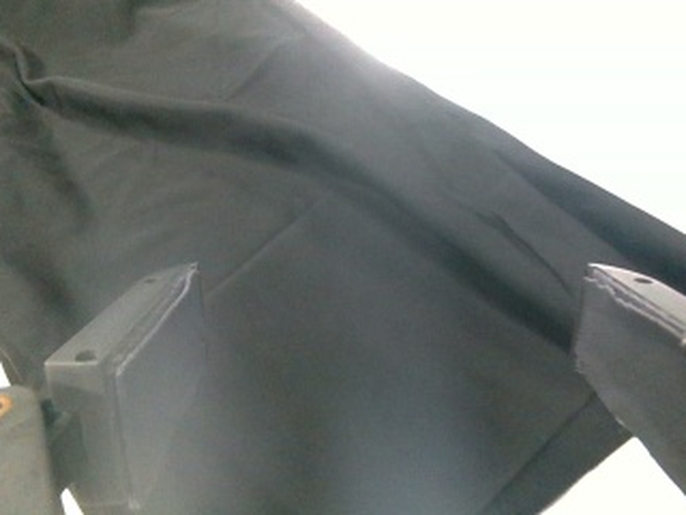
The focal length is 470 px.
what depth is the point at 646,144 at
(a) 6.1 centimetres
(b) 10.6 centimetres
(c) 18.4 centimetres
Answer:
(c)
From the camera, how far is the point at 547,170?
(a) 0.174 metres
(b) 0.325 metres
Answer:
(a)
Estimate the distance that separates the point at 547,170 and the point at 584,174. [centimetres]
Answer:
1.8 centimetres
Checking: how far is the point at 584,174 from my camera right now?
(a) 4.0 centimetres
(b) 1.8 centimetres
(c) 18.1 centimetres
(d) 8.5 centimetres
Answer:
(c)
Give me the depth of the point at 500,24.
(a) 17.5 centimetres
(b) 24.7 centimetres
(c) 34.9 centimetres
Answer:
(b)
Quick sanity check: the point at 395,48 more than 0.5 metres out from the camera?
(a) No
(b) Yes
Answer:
(a)
